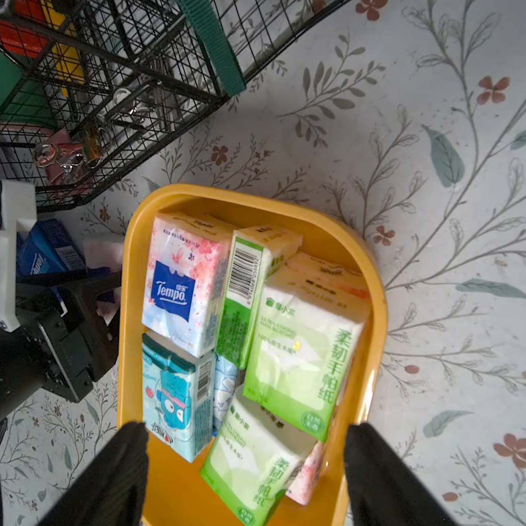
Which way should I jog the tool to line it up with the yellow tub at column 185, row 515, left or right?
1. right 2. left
2
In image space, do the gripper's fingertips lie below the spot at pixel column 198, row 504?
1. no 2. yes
1
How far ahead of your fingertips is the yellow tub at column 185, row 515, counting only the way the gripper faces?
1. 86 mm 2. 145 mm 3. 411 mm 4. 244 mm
1
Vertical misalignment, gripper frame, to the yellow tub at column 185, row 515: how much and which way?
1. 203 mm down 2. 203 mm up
1
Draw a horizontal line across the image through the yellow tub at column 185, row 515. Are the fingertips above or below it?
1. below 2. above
2
